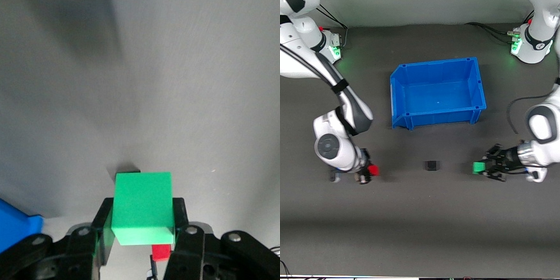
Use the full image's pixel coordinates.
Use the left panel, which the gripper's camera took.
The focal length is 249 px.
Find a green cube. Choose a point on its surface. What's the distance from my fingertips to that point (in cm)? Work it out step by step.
Where the fingertips would meet: pixel (144, 222), depth ≈ 16.4 cm
Green cube: pixel (142, 207), depth ≈ 13.8 cm
Forward = object depth - fingertip depth = 13.8 - 16.4 = -2.6 cm
Right of the fingertips ≈ 0.0 cm
Down from the fingertips ≈ -1.8 cm
Total distance = √(forward² + right² + down²) = √((-2.6)² + 0.0² + (-1.8)²) = 3.2 cm
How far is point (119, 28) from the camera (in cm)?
18.3
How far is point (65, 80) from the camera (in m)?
0.21
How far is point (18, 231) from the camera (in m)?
0.37
